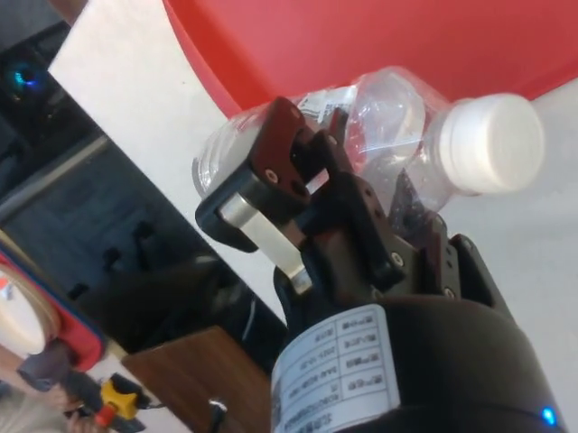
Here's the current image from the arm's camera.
### What's the camera depth reading for the tray seen at (379, 46) (cm)?
I'd estimate 44.4cm.

### Depth to the point at (91, 367), please. (in cm)
The point at (91, 367) sits about 124.6cm away.

### Is the point at (451, 25) or is the point at (12, 164) the farther one from the camera?
The farther one is the point at (12, 164).

